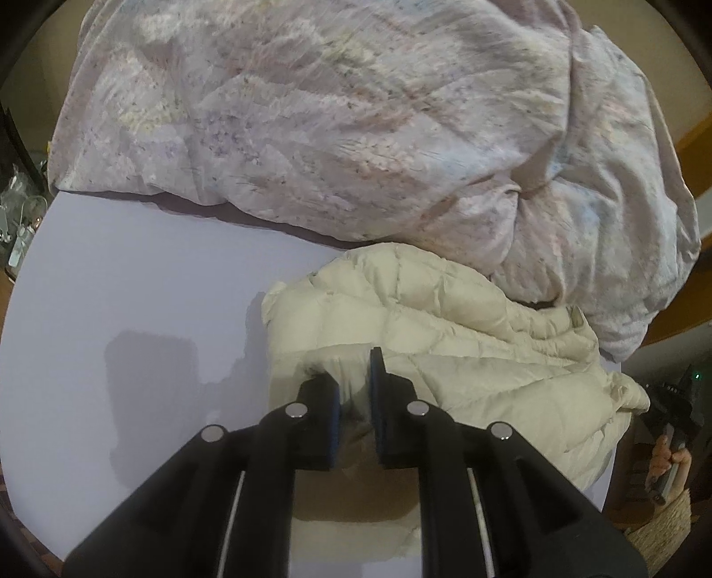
Input: Which lies at the greater depth: the crumpled pale floral quilt at (333, 111) or the white table at (134, 276)?
A) the crumpled pale floral quilt B) the white table
Output: B
Input: What is the depth value of the quilted jacket at (445, 330)?
A) 22.3 cm B) 39.2 cm C) 68.9 cm D) 12.7 cm
Output: A
Input: What distance separates the point at (317, 403) from the camera?
A) 8.3 cm B) 4.4 cm C) 15.8 cm D) 30.0 cm
Output: A
Input: Depth of the point at (542, 338) from the viewer?
A) 14.8 cm B) 29.4 cm C) 7.4 cm
Output: B
